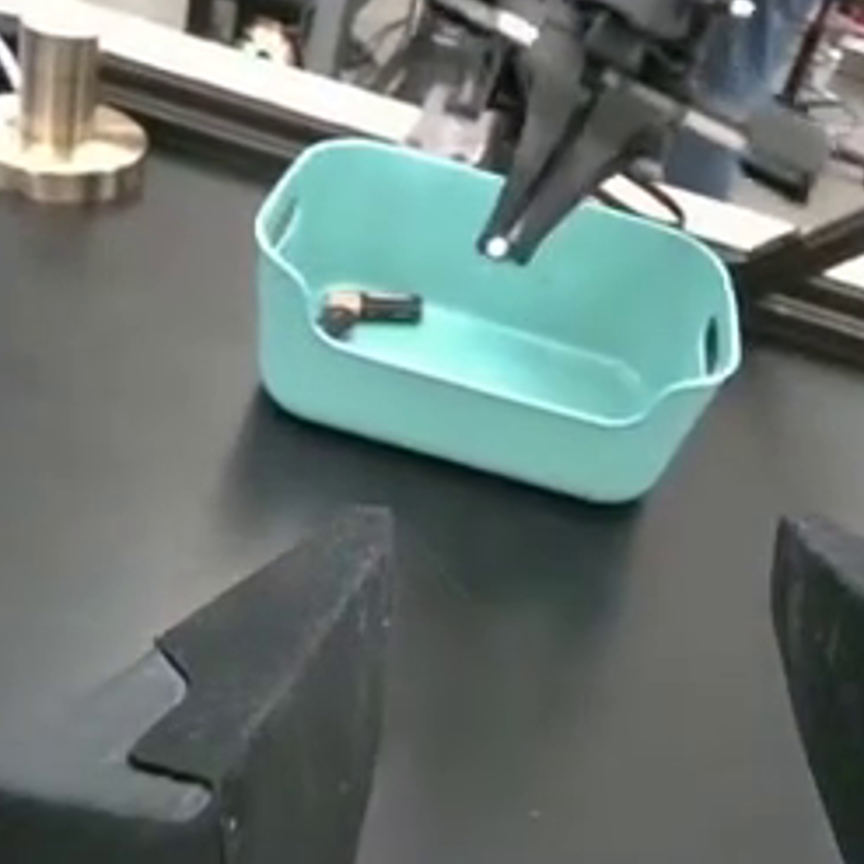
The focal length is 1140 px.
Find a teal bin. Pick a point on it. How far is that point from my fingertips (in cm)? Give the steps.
Where the fingertips would meet: at (589, 573), depth ~ 11.0 cm
Teal bin: at (624, 278), depth ~ 64.0 cm
Ahead = object depth - fingertip depth = 64.0 - 11.0 = 53.0 cm
Right of the fingertips ~ 6.9 cm
Down from the fingertips ~ -7.4 cm
Total distance = sqrt(ahead**2 + right**2 + down**2) = sqrt(53.0**2 + 6.9**2 + (-7.4)**2) = 54.0 cm
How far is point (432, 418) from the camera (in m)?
0.528
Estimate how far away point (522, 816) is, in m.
0.388
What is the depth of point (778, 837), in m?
0.412
